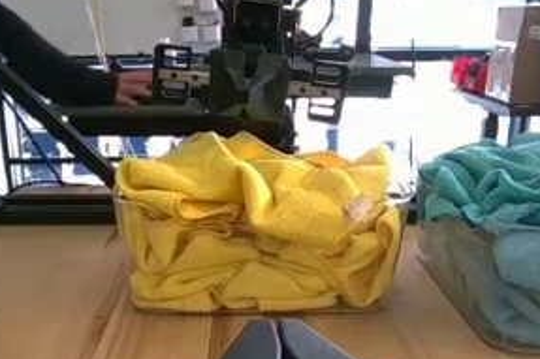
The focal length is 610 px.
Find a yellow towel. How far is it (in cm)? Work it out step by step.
Position in the image: (260, 228)
Endpoints: (122, 224), (402, 219)
Apparent size = √((402 - 122)² + (224 - 219)²) = 280 px
True size ≈ 24.0 cm
Distance from the camera = focal length · true size / apparent size = 610 · 24.0 / 280 = 52.3 cm
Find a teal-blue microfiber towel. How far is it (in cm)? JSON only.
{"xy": [499, 185], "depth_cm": 51.7}
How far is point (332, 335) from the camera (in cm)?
50.1
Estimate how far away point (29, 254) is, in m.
0.678
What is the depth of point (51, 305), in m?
0.559
